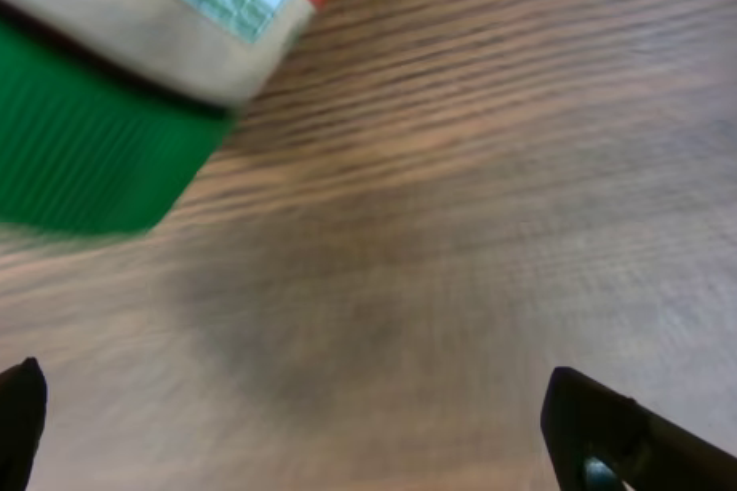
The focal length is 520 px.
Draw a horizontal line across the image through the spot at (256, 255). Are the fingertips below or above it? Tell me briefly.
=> In the image, the fingertips are below the spot at (256, 255).
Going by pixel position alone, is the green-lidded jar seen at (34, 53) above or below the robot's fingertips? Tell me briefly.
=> In the picture, the green-lidded jar seen at (34, 53) is above the robot's fingertips.
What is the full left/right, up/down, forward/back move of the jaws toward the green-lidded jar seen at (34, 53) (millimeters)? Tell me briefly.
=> The move is 28 millimeters to the left, 63 millimeters up and 15 millimeters back.
